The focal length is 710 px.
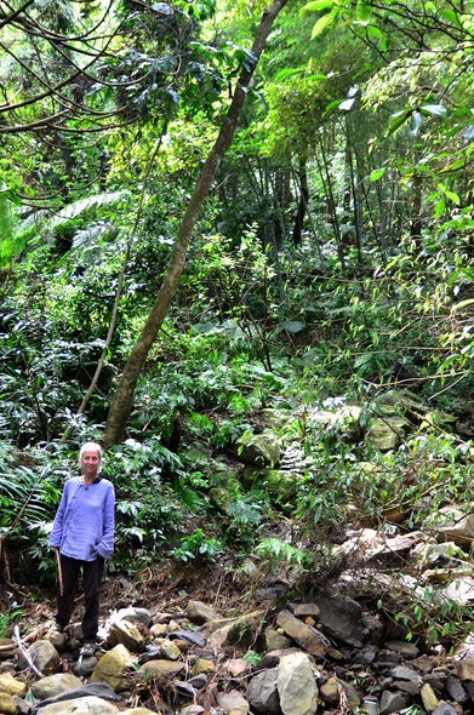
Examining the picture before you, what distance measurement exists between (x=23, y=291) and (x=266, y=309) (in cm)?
457

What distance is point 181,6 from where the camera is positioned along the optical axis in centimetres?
710

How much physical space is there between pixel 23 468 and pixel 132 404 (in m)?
1.84

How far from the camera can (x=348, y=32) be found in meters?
9.98

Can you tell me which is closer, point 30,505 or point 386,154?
point 30,505

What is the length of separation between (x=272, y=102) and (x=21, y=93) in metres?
4.09

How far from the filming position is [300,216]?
1615 cm

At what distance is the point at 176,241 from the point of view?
25.6 feet

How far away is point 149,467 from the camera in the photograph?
26.5ft

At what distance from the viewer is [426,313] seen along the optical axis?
21.9ft

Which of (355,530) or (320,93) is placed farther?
(320,93)

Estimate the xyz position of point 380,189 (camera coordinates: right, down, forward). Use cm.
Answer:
(270, -314, 1400)

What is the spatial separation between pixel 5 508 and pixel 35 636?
1.25 metres

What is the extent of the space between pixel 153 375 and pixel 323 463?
3735 millimetres

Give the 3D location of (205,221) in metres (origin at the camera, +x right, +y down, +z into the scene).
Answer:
(-0.53, -2.22, 12.11)

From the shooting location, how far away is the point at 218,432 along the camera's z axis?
9374mm

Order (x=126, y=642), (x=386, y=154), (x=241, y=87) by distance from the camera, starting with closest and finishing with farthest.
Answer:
(x=126, y=642)
(x=241, y=87)
(x=386, y=154)

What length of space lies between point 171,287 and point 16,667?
4109 mm

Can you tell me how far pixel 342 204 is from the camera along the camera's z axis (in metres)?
16.6

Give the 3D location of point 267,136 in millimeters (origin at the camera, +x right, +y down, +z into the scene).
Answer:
(495, -3622, 12311)

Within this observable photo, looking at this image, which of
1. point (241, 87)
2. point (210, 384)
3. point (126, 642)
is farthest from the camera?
point (210, 384)

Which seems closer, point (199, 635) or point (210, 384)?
point (199, 635)

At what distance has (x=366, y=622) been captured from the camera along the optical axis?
6132 millimetres
